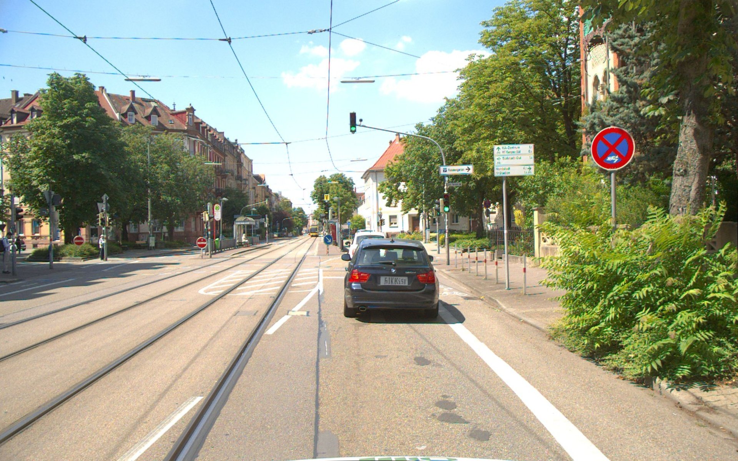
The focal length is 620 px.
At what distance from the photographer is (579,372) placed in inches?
280

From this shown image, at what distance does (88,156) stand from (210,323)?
130 ft

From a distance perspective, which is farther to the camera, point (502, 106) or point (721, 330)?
point (502, 106)

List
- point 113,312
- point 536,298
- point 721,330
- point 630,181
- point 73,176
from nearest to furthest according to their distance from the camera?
1. point 721,330
2. point 113,312
3. point 536,298
4. point 630,181
5. point 73,176

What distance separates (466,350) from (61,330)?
22.1 ft

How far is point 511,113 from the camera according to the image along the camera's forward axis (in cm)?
3331

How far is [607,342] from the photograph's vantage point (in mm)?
7439

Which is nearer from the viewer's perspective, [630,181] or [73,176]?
[630,181]

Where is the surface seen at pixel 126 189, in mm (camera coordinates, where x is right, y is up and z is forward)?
(-21207, 3027, 52934)

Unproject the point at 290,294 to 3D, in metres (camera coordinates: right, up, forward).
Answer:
(-2.05, -1.59, 15.15)

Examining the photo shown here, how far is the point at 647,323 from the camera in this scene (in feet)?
20.5

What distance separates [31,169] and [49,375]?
50736 millimetres

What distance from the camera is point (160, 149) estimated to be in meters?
68.2

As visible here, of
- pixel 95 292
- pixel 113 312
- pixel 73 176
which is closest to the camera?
pixel 113 312

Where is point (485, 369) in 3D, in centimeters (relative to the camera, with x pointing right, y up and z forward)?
(125, -155, 703)

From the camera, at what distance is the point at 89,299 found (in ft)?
51.4

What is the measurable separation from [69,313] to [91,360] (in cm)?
572

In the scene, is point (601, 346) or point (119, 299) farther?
point (119, 299)

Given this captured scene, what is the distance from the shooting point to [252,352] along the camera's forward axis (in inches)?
313

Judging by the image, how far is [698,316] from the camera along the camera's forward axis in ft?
21.2

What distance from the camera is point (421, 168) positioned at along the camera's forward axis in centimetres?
4756

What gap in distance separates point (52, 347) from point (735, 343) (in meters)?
8.57

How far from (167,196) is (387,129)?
42223mm
